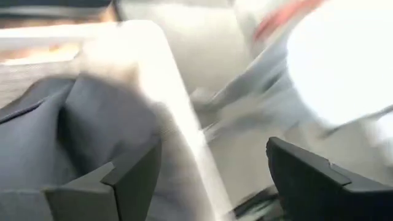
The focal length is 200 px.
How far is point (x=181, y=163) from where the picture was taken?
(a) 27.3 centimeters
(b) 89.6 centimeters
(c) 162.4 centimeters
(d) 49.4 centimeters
(a)
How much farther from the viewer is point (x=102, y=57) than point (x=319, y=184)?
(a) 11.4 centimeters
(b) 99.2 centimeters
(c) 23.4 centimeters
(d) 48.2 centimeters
(c)
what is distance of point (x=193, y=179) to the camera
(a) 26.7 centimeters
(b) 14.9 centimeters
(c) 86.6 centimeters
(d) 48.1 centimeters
(a)
